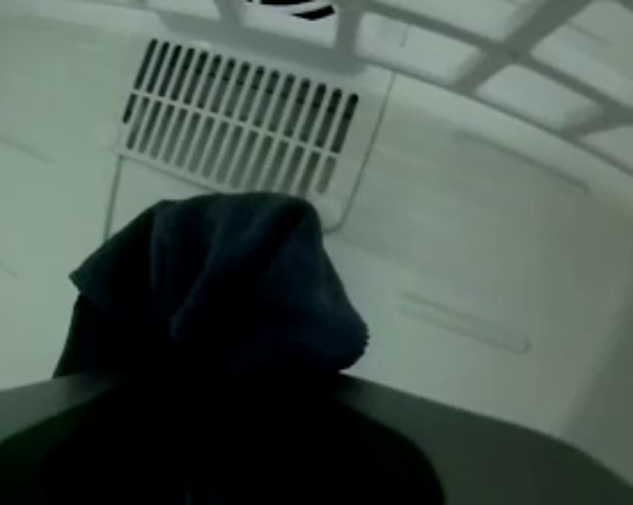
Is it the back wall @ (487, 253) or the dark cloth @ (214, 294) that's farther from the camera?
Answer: the back wall
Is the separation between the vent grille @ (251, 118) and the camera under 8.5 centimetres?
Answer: no
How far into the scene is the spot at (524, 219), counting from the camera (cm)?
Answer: 12.3 centimetres
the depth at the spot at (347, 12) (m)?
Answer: 0.070 metres
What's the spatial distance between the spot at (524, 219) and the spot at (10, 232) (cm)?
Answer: 21.7 centimetres
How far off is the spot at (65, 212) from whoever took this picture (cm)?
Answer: 12.2 centimetres
